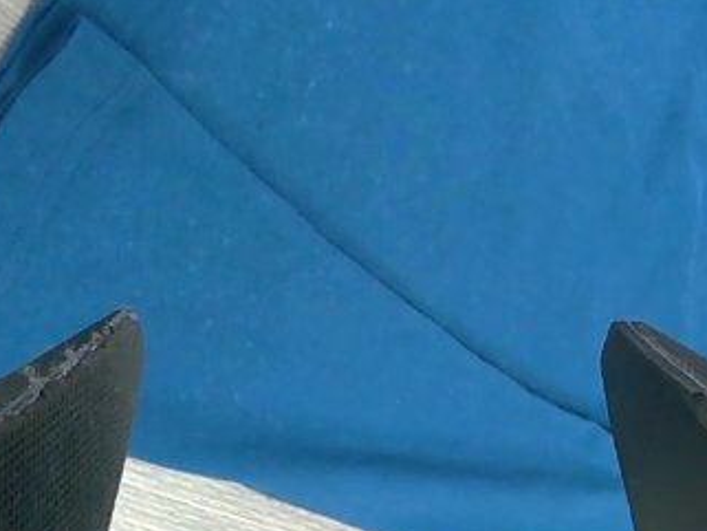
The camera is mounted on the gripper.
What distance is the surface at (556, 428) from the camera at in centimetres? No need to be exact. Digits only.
43
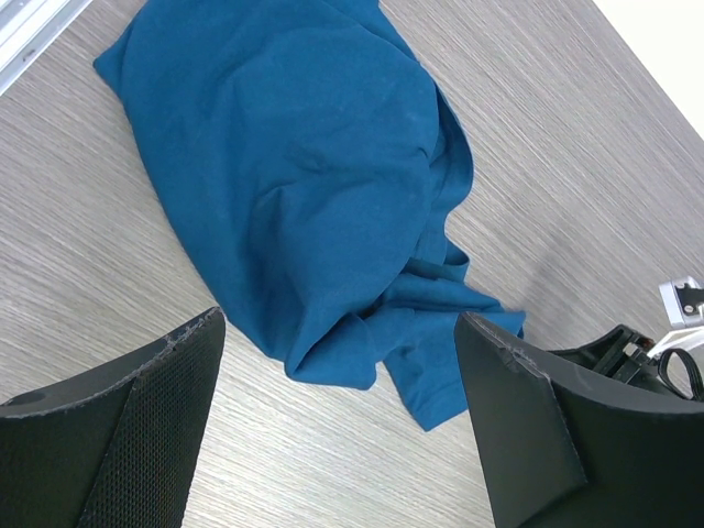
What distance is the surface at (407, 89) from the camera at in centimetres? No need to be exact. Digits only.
36
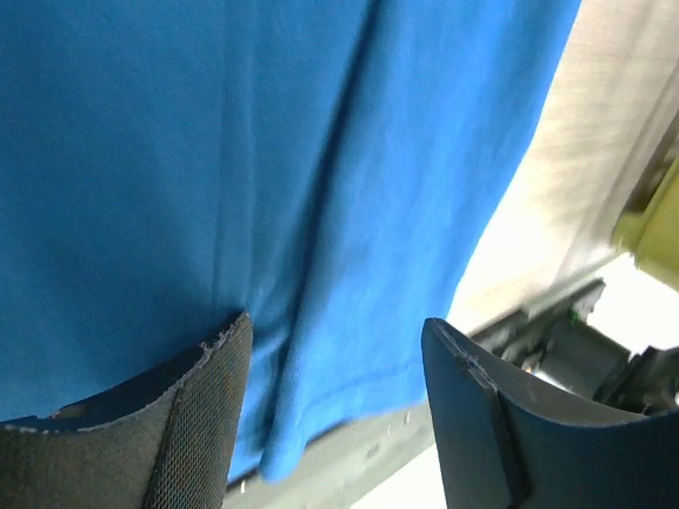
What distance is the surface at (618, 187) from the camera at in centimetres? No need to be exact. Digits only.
35
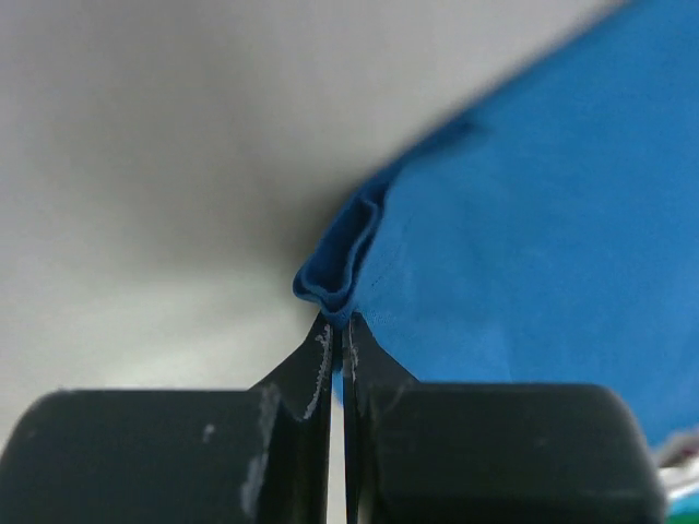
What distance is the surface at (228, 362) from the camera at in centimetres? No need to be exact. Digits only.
17
